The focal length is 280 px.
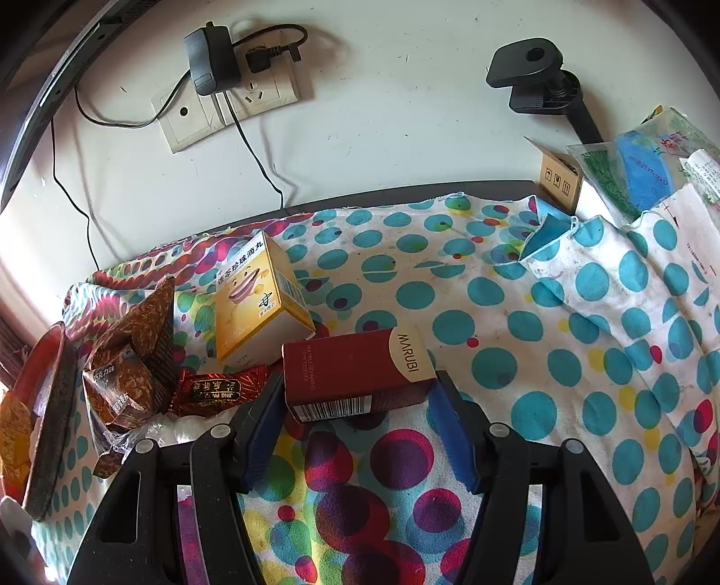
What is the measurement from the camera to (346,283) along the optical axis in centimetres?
19.2

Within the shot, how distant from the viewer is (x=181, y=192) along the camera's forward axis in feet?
0.936

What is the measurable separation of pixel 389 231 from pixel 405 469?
17.8 centimetres

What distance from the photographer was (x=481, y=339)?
139 millimetres

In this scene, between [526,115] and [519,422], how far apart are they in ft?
0.962

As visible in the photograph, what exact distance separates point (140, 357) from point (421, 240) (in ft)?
0.691

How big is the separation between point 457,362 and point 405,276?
0.073 m

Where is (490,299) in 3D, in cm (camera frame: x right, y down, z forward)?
(8.0, -0.4, 15.5)

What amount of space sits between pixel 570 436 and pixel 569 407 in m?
0.015

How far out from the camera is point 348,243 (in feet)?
0.731

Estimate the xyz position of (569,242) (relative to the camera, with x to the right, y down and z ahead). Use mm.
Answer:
(125, -38, 127)

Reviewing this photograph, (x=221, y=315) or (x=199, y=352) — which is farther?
(x=199, y=352)

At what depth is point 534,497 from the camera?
0.264ft

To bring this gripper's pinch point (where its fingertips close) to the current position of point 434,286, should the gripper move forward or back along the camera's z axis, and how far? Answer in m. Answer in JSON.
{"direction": "forward", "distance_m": 0.043}

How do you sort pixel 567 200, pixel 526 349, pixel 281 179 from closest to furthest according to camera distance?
pixel 526 349 < pixel 567 200 < pixel 281 179

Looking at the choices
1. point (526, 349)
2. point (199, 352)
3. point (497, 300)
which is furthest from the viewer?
point (199, 352)

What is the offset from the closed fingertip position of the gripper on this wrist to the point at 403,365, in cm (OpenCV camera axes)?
(1.6, -1.3, -2.5)

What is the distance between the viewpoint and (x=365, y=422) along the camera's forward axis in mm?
124

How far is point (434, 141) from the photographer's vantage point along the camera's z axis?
24.3cm

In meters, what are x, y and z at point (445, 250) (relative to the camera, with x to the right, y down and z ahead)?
(0.063, -0.041, 0.194)

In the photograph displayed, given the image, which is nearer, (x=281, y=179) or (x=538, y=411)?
(x=538, y=411)

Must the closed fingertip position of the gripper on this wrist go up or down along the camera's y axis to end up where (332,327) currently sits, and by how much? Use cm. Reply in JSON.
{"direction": "up", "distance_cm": 2.3}

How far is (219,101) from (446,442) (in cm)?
33.4

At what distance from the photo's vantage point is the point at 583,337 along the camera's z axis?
0.120m

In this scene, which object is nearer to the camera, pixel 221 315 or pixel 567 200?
pixel 221 315

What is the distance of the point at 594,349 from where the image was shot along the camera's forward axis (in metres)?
0.113

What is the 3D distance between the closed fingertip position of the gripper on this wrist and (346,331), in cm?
4.2
